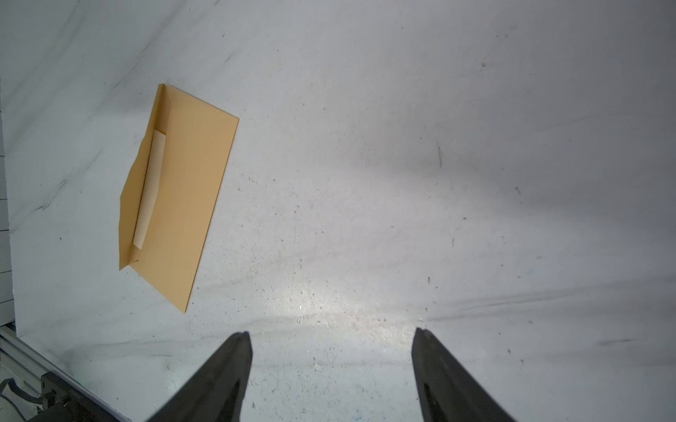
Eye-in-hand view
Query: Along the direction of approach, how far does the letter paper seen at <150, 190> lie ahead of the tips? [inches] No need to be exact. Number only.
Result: 8
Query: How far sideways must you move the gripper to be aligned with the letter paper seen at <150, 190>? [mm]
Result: left by 215
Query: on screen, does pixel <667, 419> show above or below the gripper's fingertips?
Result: below
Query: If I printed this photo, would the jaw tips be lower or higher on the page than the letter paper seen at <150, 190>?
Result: lower
